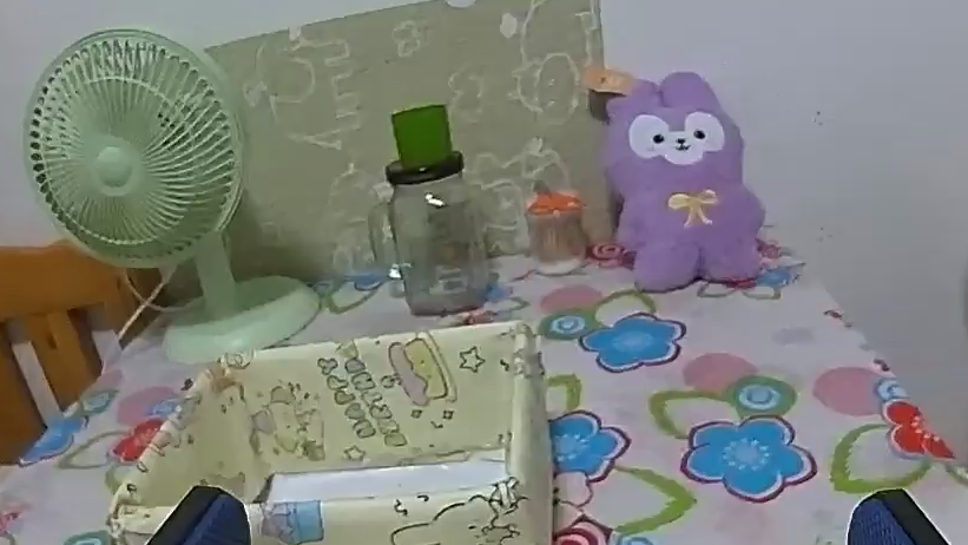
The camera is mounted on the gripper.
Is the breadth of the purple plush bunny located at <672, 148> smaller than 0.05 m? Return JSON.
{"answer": false}
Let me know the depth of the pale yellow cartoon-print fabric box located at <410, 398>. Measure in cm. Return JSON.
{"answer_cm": 41.6}
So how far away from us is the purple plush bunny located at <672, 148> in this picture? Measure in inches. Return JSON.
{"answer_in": 25.5}
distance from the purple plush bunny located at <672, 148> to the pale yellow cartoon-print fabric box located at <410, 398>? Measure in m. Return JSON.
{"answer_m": 0.359}
